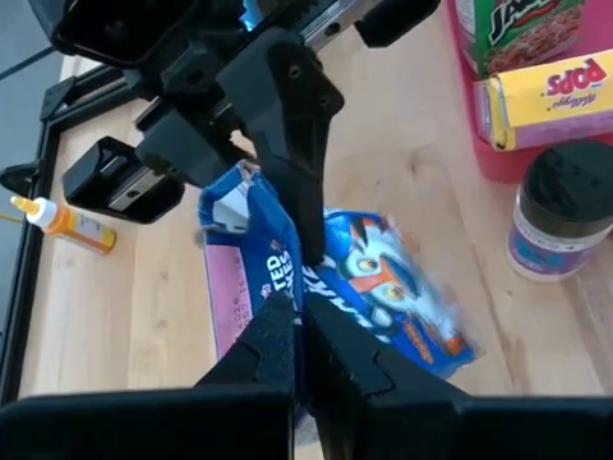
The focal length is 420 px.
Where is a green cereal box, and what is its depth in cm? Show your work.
Position in the image: (516, 31)
Endpoints: (460, 38), (575, 38)
Size in pixels = 575 - 460 = 115 px
True size ≈ 8.2 cm
Depth = focal length · true size / size in pixels = 420 · 8.2 / 115 = 29.9 cm
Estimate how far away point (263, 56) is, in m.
0.140
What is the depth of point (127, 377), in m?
0.401
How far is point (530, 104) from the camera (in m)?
0.216
